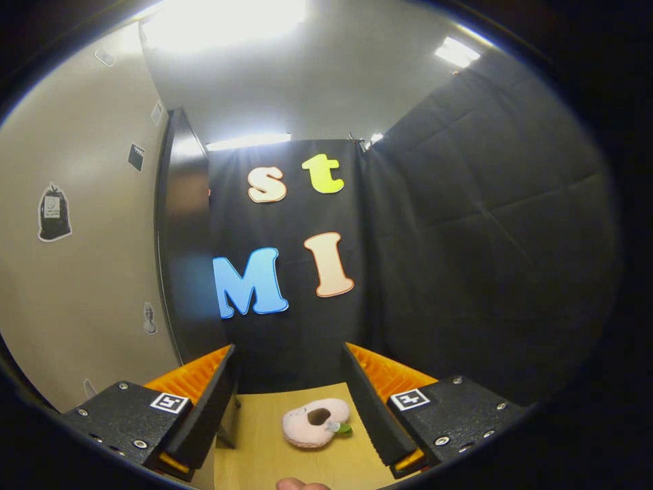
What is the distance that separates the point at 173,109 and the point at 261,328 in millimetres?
861

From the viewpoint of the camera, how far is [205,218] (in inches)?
20.51

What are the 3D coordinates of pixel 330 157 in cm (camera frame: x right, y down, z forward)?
(3.7, -55.0, 113.3)

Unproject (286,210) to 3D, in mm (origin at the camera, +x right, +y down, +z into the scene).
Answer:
(-177, -178, 967)

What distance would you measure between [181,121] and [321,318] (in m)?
0.877

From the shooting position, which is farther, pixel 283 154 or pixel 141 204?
pixel 283 154

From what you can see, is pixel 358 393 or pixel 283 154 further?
pixel 283 154

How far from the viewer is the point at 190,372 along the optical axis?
0.277 ft

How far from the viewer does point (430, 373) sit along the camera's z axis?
665 mm

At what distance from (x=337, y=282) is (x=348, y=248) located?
18.1 cm

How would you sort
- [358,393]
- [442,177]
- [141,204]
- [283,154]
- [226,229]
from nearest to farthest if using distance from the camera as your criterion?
[358,393] → [141,204] → [442,177] → [226,229] → [283,154]

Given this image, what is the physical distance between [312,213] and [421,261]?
0.531 metres

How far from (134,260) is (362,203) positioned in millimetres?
994

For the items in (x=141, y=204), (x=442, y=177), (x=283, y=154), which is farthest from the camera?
(x=283, y=154)

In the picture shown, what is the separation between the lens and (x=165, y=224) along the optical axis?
10.69 inches

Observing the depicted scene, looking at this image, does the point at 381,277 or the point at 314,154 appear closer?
the point at 381,277

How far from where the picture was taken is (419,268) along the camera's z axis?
2.660 feet

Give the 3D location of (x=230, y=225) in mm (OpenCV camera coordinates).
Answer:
(-410, -98, 876)

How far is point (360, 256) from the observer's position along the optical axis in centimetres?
95.7

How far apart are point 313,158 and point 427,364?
4.061 ft

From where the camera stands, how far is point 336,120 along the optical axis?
1.741 metres

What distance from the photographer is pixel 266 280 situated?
32.71 inches

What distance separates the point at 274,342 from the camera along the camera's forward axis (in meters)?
0.769
